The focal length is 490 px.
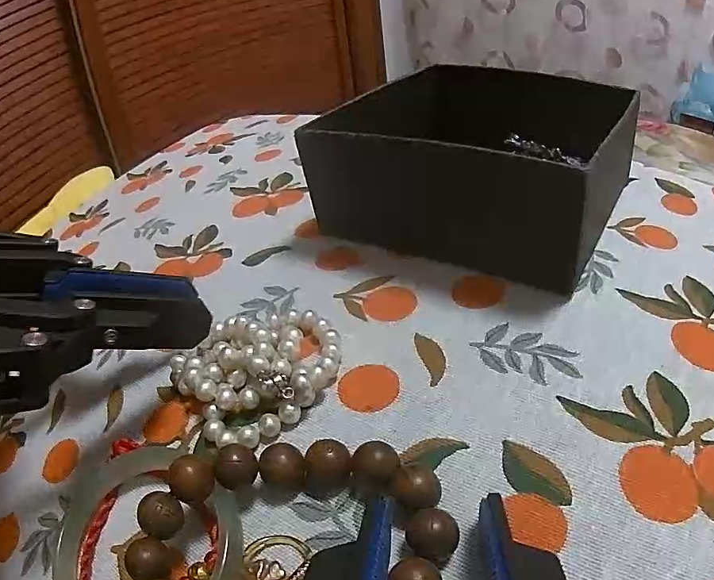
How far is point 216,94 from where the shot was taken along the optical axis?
100.1 cm

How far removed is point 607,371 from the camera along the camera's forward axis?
0.148 meters

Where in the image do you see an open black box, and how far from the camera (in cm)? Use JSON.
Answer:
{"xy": [439, 207], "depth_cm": 19.1}

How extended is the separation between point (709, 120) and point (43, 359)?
6.445ft

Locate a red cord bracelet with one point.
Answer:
(92, 540)

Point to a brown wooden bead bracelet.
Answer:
(285, 465)

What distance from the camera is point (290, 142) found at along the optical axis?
37.2 centimetres

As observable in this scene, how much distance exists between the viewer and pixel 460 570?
0.107m

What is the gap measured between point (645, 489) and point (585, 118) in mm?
205

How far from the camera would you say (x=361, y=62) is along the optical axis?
4.425 ft

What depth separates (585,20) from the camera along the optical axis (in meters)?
1.611

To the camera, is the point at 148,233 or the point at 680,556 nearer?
the point at 680,556

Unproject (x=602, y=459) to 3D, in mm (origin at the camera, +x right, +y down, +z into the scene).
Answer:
(71, 48, 123)

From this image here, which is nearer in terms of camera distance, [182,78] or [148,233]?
[148,233]

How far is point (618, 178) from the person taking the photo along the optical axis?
0.210m

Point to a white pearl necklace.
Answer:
[253, 358]

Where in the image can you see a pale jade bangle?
[68, 572]

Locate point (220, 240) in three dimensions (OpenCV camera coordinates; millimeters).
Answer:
(-76, -30, 266)

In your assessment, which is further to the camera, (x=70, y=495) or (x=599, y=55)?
(x=599, y=55)

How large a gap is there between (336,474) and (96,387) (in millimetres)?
129

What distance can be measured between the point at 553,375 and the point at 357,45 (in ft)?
4.528

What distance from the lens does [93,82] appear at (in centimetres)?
75.9
